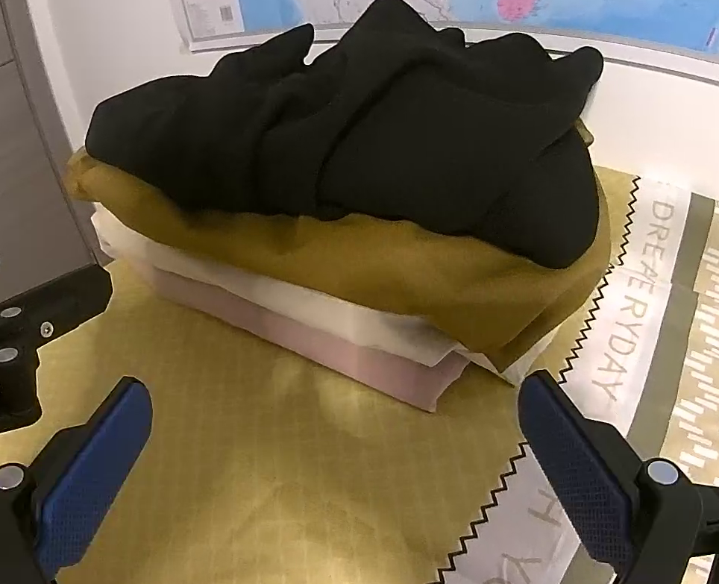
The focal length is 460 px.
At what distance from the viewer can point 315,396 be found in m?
0.255

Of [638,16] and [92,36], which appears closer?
[638,16]

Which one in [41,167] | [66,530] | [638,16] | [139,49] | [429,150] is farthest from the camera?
[41,167]

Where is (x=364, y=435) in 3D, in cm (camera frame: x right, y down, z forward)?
(0.3, 7.4, 23.2)

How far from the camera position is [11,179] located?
39.76 inches

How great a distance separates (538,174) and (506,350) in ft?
0.281

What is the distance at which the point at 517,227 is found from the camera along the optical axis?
0.598ft

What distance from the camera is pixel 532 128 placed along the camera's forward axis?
0.181 metres

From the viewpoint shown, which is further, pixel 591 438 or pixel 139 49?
pixel 139 49

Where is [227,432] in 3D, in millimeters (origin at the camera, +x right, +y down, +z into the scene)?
(-71, 78, 238)

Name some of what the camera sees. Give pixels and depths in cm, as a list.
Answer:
- black garment [362, 128]: 19.5 cm
- cream garment [294, 303]: 24.6 cm
- pale pink garment [332, 348]: 25.4 cm
- mustard garment [444, 285]: 19.3 cm

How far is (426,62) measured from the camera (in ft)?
0.646

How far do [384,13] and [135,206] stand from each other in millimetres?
227

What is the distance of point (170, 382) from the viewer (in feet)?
0.885

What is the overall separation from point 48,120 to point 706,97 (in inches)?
55.71

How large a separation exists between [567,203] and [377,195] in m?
0.083

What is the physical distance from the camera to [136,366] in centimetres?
28.2

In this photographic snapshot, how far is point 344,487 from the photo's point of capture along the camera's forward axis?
0.688 ft
